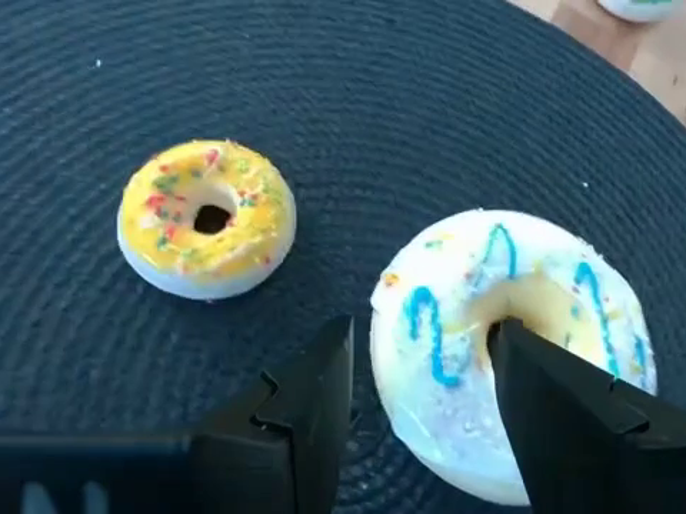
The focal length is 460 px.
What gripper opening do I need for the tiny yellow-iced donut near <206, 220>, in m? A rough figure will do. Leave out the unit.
0.05
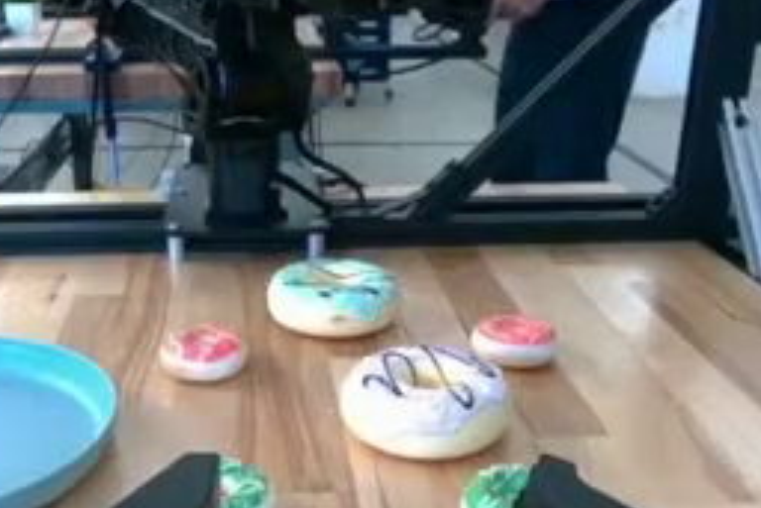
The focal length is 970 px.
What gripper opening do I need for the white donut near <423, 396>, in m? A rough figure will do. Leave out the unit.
0.08
